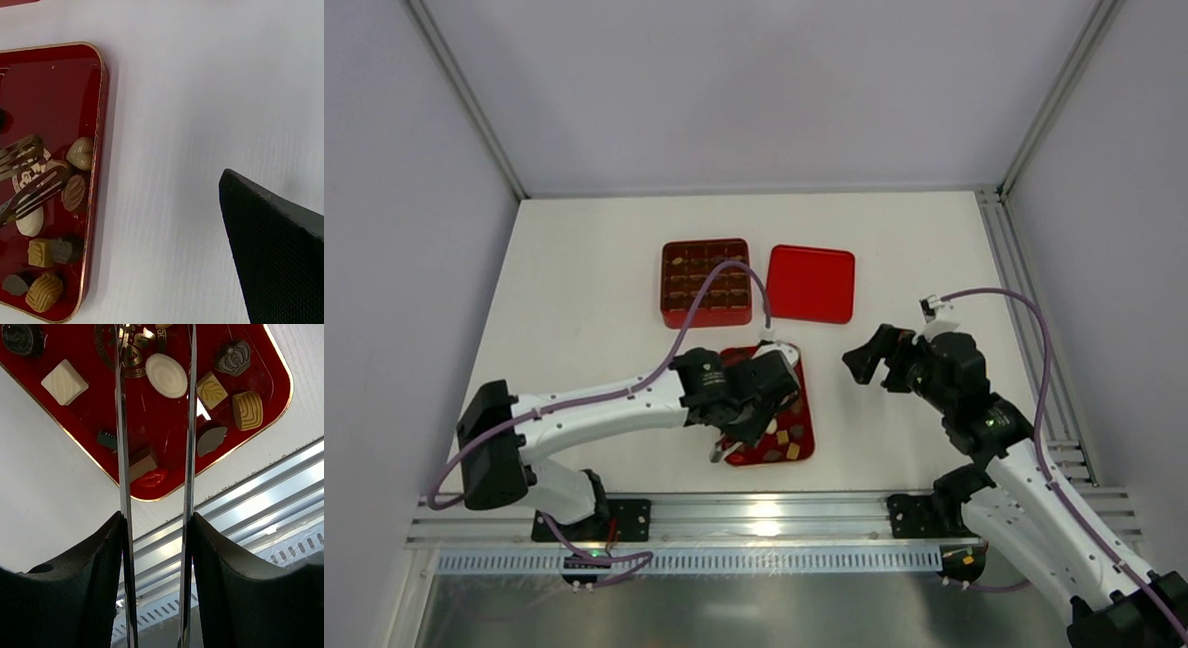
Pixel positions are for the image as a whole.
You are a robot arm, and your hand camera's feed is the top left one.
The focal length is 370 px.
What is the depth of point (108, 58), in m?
0.330
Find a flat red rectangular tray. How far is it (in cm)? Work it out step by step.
Pixel: (47, 87)
Edge pixels: (17, 309), (42, 47)
Size in pixels = sqrt((42 - 17)^2 + (309 - 47)^2) = 263 px
Actual size ≈ 24.0 cm
Distance from the camera = focal length * actual size / size in pixels = 370 * 24.0 / 263 = 33.8 cm
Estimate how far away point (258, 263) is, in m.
0.111
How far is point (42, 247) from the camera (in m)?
0.323
